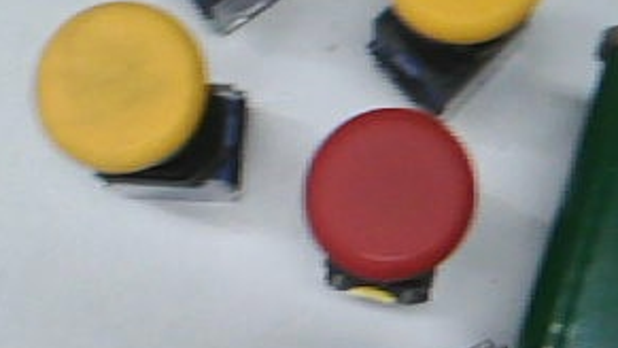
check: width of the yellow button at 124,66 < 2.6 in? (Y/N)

Y

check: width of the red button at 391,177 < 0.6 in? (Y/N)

N

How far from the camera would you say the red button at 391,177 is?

about 22.9 cm

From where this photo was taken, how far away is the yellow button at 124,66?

about 23.2 cm

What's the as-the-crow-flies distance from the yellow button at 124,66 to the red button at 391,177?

about 6.4 cm

